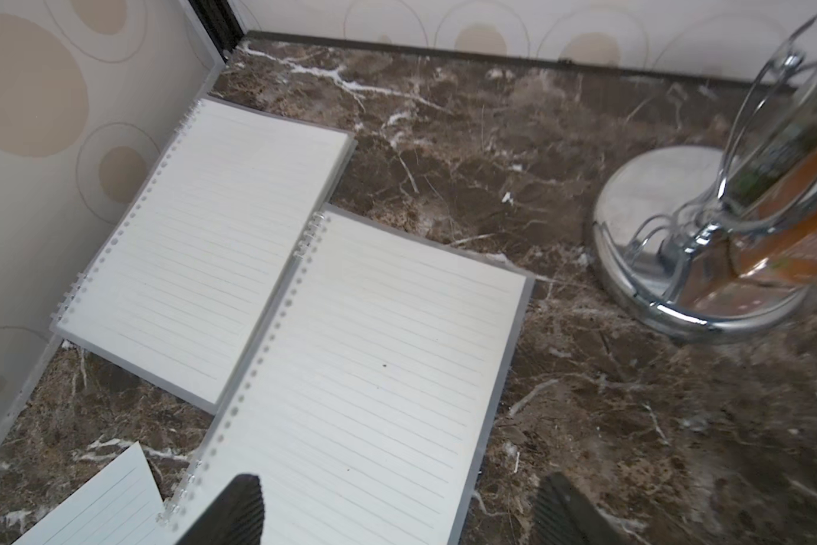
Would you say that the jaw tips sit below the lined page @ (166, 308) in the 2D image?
yes
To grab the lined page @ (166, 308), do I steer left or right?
left
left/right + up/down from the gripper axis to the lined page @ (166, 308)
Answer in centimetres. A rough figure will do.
20 left, then 9 down
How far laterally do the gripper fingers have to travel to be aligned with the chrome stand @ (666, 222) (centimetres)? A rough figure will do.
20 right
